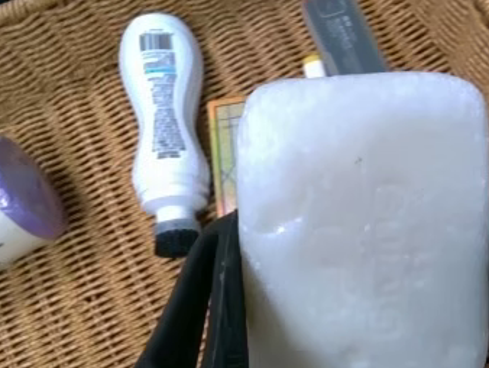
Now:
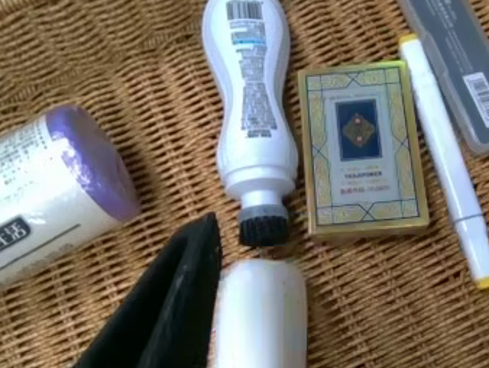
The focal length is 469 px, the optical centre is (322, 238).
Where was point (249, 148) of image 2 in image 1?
[159, 168]
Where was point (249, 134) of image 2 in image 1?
[159, 155]
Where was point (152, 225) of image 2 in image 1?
[81, 241]
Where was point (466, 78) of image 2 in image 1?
hidden
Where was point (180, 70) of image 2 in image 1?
[107, 96]
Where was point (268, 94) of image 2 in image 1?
[177, 118]
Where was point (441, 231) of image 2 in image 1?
hidden
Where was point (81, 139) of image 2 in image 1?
[0, 167]
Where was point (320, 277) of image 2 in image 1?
hidden
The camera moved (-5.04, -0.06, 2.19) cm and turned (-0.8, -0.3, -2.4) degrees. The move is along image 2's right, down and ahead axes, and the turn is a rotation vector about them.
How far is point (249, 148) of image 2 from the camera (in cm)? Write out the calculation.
Same point in image 1: (159, 168)
Lens distortion: small
Without the rotation = (159, 168) rotated by (0.8, 0.3, 2.4) degrees = (165, 155)
Parallax in x = 165 − 249 = -84 px
Pixels from centre = 165 − 322 = -157 px
Depth = (focal length × move right − pixels from centre × move ahead) ÷ parallax = (469 × (-5.04) − (-157) × 2.19) ÷ (-84) = (-2363.76 − (-343.83)) ÷ (-84) = -2019.93 ÷ (-84) = 24.0 cm
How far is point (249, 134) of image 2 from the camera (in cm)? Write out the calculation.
Same point in image 1: (159, 155)
Lens distortion: small
Without the rotation = (159, 155) rotated by (0.8, 0.3, 2.4) degrees = (165, 142)
Parallax in x = 165 − 249 = -84 px
Pixels from centre = 165 − 322 = -157 px
Depth = (focal length × move right − pixels from centre × move ahead) ÷ parallax = (469 × (-5.04) − (-157) × 2.19) ÷ (-84) = (-2363.76 − (-343.83)) ÷ (-84) = -2019.93 ÷ (-84) = 24.0 cm
